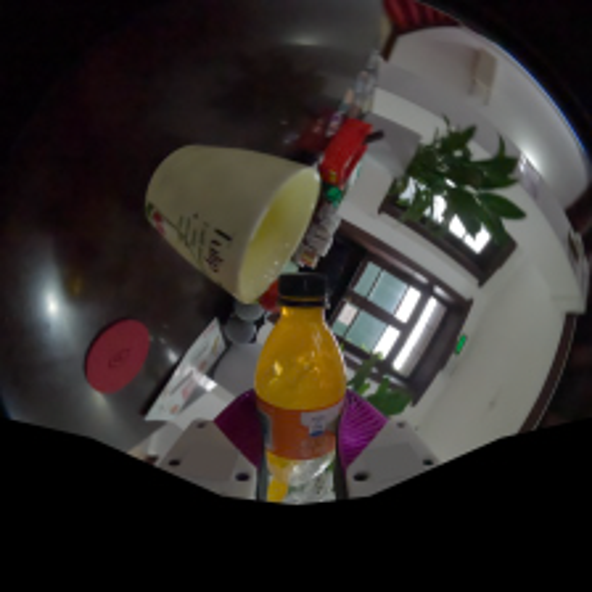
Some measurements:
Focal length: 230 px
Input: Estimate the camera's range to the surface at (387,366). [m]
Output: 4.19 meters
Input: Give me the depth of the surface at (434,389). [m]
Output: 3.59 meters
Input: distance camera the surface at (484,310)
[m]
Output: 3.45 meters
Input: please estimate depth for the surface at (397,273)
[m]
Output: 4.19 meters
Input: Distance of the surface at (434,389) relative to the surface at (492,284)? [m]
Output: 2.41 meters
